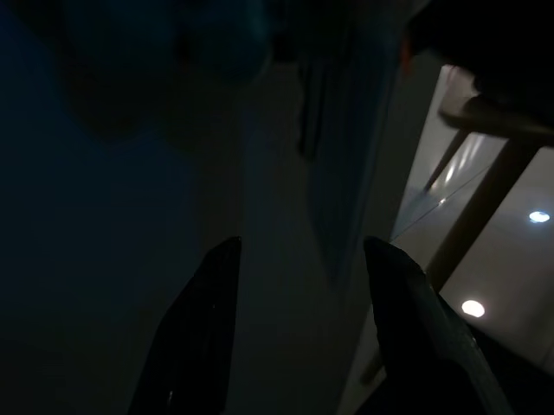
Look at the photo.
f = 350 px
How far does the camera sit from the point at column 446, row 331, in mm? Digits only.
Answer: 69
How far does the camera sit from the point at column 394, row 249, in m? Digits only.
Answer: 0.094
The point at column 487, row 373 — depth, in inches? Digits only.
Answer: 2.4
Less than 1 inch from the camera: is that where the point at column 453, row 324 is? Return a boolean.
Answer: False
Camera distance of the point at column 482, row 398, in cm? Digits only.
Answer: 5.8
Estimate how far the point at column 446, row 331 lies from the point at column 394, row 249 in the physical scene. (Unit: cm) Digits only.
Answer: 2.9
